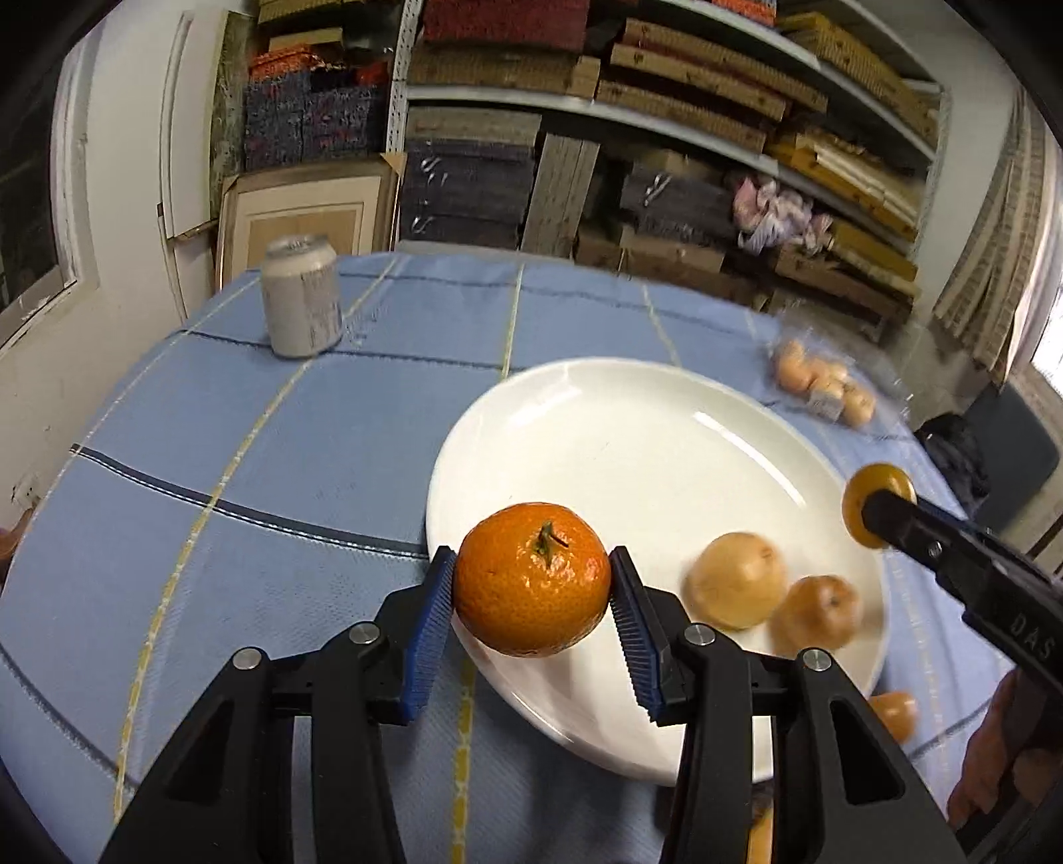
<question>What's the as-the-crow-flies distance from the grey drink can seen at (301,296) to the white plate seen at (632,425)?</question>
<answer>25.7 cm</answer>
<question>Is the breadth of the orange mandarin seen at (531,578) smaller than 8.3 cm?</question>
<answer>yep</answer>
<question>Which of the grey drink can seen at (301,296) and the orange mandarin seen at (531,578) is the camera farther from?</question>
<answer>the grey drink can</answer>
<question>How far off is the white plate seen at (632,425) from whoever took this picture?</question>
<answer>26.6 cm</answer>
